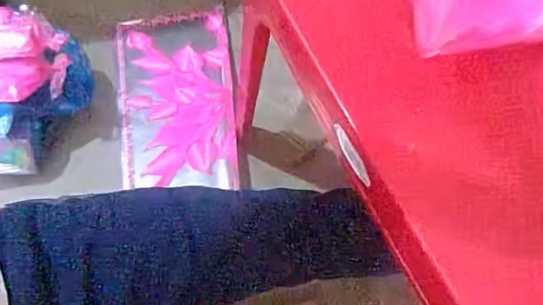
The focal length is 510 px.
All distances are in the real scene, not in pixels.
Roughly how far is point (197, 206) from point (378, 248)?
259 millimetres

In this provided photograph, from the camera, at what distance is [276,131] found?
105.7 centimetres

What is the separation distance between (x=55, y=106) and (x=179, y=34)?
340 mm

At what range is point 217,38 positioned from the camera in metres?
1.19

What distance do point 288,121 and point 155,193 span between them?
0.43 m

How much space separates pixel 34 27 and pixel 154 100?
291 mm

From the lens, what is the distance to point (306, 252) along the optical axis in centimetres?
70.1

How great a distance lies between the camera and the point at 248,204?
0.70 metres

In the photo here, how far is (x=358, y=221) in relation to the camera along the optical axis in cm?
72.1

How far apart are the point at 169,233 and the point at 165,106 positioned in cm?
49.8

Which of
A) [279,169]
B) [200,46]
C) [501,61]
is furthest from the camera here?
[200,46]

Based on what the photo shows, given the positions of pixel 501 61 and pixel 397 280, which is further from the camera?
pixel 397 280

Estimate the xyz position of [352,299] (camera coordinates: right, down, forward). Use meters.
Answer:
(0.132, 0.242, 0.842)

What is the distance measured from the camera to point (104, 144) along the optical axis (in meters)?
1.11

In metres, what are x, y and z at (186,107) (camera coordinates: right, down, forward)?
(-0.185, -0.096, 1.108)

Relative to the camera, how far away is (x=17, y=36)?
0.91 metres

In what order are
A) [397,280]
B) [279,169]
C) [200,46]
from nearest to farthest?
[397,280], [279,169], [200,46]

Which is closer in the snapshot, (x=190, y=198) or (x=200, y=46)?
(x=190, y=198)

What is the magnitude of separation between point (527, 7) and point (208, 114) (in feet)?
2.27

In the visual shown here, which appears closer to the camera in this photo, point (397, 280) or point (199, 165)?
point (397, 280)

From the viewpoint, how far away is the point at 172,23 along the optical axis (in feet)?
4.01

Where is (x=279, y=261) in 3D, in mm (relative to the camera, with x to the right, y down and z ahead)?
(10, 148, 693)

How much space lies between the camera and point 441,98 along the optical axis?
2.242ft
